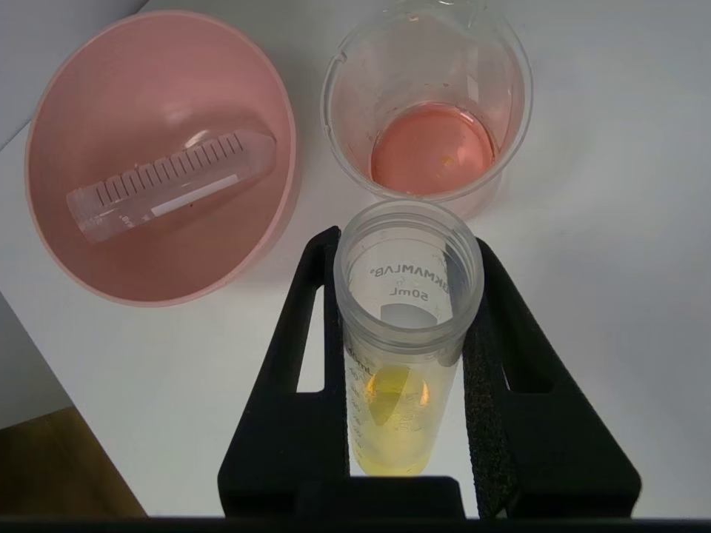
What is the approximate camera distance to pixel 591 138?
0.27m

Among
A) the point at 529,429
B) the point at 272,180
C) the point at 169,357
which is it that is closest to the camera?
the point at 529,429

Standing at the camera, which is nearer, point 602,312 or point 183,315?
point 602,312

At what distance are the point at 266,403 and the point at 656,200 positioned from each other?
265mm

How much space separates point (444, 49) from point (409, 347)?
0.16 m

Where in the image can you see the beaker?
(429, 103)

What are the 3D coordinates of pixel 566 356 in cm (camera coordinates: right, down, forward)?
(11.9, 5.1, 26.9)

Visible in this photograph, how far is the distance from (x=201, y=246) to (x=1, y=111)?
0.17m

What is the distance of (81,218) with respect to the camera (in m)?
0.25

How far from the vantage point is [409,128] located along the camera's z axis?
0.932 ft

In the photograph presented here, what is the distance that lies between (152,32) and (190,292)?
13.7 centimetres

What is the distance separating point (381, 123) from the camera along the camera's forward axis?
0.28 meters

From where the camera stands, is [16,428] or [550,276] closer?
[550,276]

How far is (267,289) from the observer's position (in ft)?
1.01

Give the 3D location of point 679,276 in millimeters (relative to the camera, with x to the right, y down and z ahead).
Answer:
(176, 5, 258)

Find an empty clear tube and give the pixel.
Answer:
[174,185]

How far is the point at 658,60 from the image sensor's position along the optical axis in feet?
0.86

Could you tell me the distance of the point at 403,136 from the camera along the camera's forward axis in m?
0.28

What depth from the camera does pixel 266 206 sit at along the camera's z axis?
0.967ft
